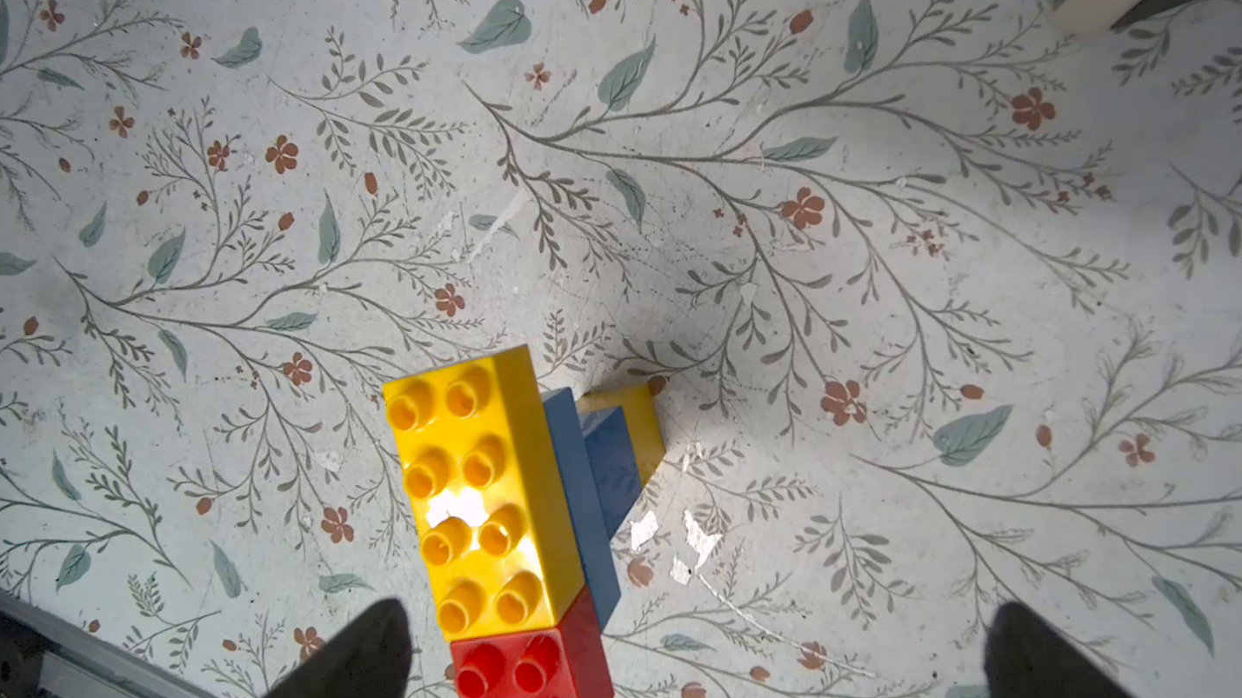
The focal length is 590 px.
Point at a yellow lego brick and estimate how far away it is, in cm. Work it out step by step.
Pixel: (464, 414)
Edge pixels: (453, 366), (518, 631)
Span in the image = √((518 − 453)² + (631 − 366)²) = 273 px
Physical span ≈ 6.3 cm
Depth = focal length × physical span ÷ span in the image = 590 × 6.3 ÷ 273 = 13.6 cm
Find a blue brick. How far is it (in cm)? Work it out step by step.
Pixel: (557, 403)
Edge pixels: (556, 389), (610, 616)
Span in the image = √((610 − 556)² + (616 − 389)²) = 233 px
Physical span ≈ 6.4 cm
Depth = focal length × physical span ÷ span in the image = 590 × 6.4 ÷ 233 = 16.2 cm
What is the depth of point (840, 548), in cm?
24.7
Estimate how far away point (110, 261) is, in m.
0.299
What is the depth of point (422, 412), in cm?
14.3
